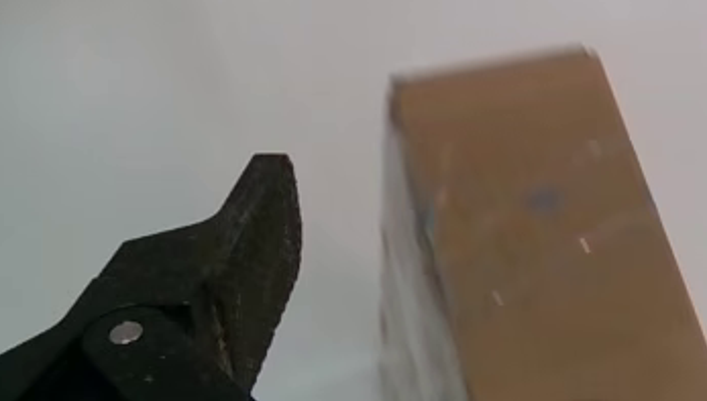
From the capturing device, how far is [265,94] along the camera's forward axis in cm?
47.3

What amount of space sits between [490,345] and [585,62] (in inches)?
2.71

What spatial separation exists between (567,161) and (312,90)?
0.299m

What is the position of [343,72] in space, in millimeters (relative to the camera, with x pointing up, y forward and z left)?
(68, 475, 4)

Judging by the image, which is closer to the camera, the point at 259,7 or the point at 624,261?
the point at 624,261

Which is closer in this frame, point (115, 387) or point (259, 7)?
point (115, 387)

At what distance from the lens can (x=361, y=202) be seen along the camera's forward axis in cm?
44.4

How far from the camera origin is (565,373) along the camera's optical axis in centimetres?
16.6

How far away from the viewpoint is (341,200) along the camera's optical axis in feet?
1.462

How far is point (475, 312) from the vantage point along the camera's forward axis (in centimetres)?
17.2

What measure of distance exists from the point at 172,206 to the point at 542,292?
1.001 feet

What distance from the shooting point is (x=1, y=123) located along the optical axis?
1.573ft

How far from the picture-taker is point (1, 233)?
17.89 inches

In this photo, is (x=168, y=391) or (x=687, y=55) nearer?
(x=168, y=391)

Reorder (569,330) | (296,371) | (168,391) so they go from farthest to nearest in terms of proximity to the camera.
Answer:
(296,371) > (569,330) > (168,391)

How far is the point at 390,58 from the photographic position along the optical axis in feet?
1.561

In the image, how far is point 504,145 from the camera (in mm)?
186

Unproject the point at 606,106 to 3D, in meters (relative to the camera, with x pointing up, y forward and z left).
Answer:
(0.021, 0.189, -0.056)

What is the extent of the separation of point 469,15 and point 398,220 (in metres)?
0.299

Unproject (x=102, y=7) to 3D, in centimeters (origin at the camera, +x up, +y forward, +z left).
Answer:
(10.5, 50.3, 13.1)

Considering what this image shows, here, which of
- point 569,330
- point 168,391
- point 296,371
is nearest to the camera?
point 168,391

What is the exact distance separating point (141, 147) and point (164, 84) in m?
0.037

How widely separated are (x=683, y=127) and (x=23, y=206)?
0.328 metres
